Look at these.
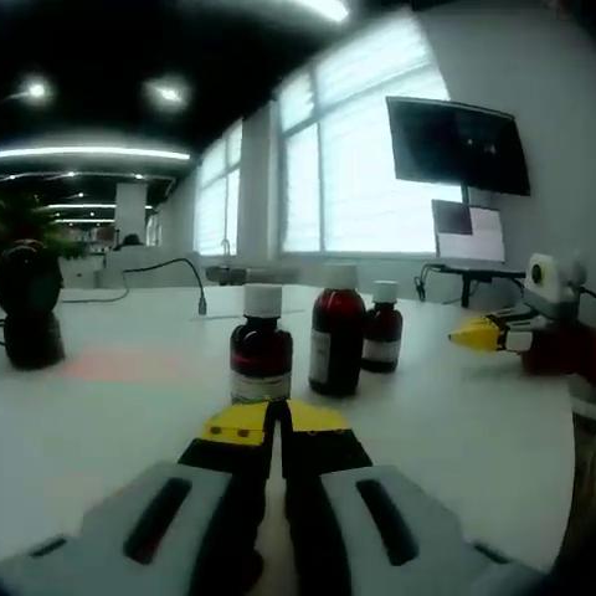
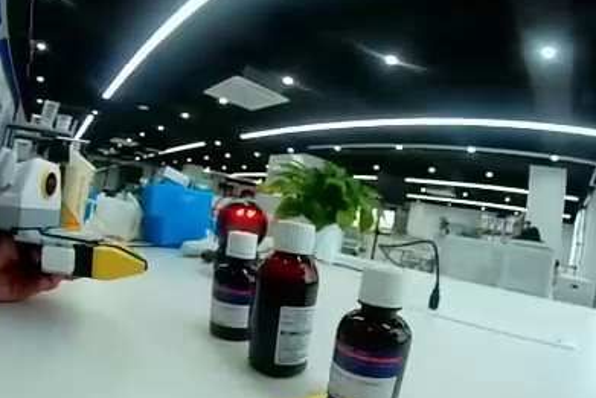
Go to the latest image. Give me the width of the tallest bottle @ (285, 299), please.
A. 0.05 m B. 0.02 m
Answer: A
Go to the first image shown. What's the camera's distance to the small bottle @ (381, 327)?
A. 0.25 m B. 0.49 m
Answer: A
